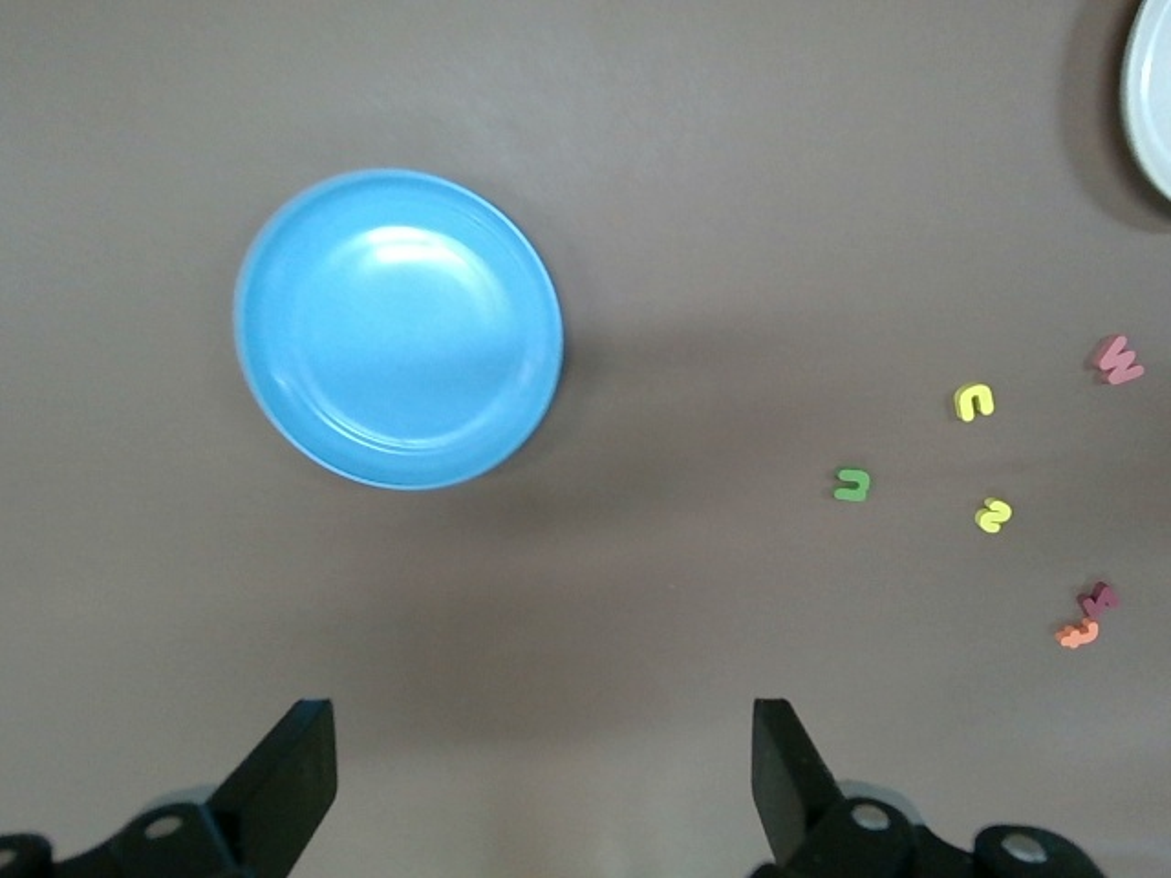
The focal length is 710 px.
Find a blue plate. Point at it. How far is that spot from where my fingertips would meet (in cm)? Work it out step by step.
Where the fingertips would meet: at (546, 715), depth ≈ 16.4 cm
Blue plate: at (399, 342), depth ≈ 45.7 cm
Ahead = object depth − fingertip depth = 45.7 − 16.4 = 29.3 cm
Right of the fingertips ≈ -11.3 cm
Down from the fingertips ≈ -13.0 cm
Distance = √(ahead² + right² + down²) = √(29.3² + (-11.3)² + (-13.0)²) = 34.0 cm
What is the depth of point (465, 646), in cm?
53.0
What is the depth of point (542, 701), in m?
0.549
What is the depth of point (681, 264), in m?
0.458
